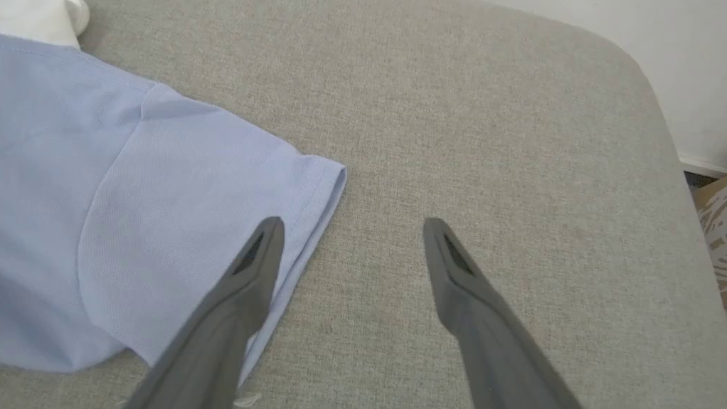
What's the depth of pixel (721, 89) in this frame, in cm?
I'd estimate 51.6cm.

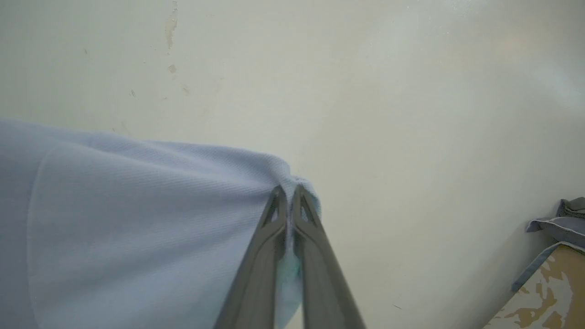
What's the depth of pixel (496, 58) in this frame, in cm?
I'd estimate 46.4cm.

